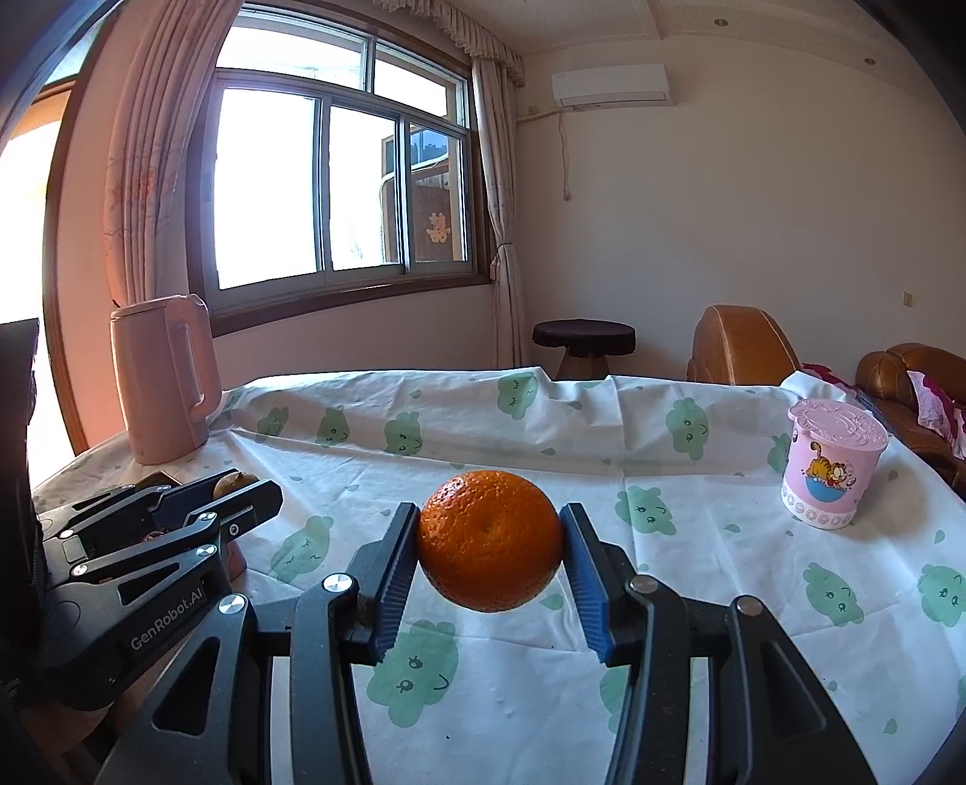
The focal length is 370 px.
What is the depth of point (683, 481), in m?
0.29
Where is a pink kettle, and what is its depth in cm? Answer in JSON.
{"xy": [175, 374], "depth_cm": 35.2}
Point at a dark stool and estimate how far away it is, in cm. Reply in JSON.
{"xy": [588, 342], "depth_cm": 186.7}
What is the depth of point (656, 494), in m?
0.28
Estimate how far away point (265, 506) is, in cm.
14.1
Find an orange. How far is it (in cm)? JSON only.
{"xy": [491, 532], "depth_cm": 9.8}
